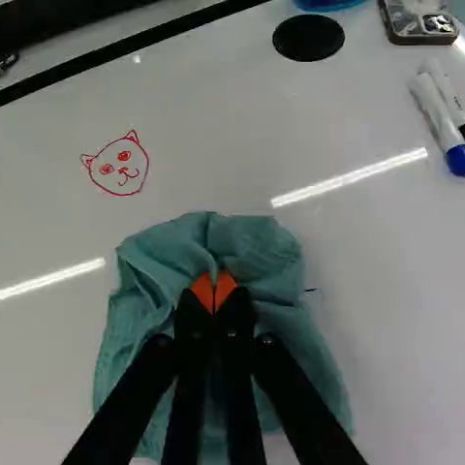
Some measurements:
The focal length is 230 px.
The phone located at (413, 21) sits 27.2 centimeters from the camera.
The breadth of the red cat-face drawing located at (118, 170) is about 7.2 centimeters.
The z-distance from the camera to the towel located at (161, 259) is 19.2 centimeters.
